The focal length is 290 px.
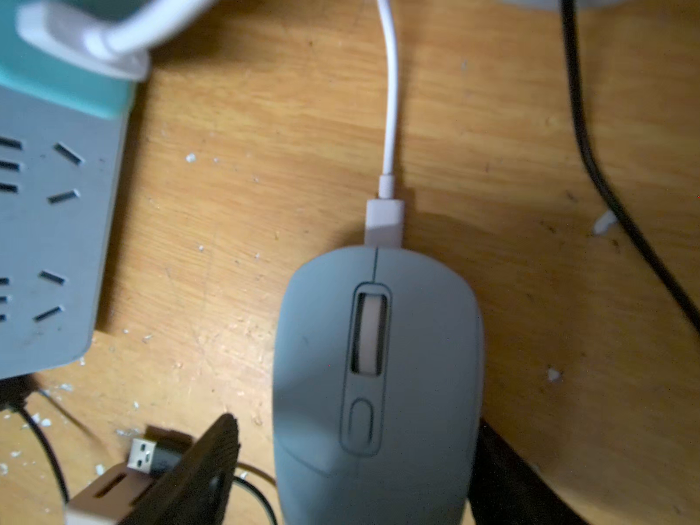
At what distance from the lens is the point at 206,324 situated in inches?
4.60

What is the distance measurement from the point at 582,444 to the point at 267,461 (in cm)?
11.1

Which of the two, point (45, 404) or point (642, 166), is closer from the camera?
point (642, 166)

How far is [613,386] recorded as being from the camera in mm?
90

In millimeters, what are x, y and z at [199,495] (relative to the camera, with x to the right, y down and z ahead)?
(-40, 57, 76)

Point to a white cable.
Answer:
(391, 113)

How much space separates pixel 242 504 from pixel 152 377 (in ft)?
0.210

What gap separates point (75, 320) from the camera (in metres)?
0.112

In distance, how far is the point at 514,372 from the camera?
9.5 cm

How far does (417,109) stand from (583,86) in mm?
44

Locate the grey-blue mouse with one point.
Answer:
[414, 363]

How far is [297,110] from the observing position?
99 millimetres

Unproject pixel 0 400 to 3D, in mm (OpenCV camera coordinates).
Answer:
(-164, 61, 132)

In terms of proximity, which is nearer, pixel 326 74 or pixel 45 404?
pixel 326 74

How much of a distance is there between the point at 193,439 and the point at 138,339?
4.7cm

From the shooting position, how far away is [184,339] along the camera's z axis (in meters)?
0.120

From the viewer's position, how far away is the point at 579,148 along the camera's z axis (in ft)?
0.274

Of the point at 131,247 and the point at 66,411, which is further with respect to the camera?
the point at 66,411

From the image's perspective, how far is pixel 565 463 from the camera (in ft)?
0.312
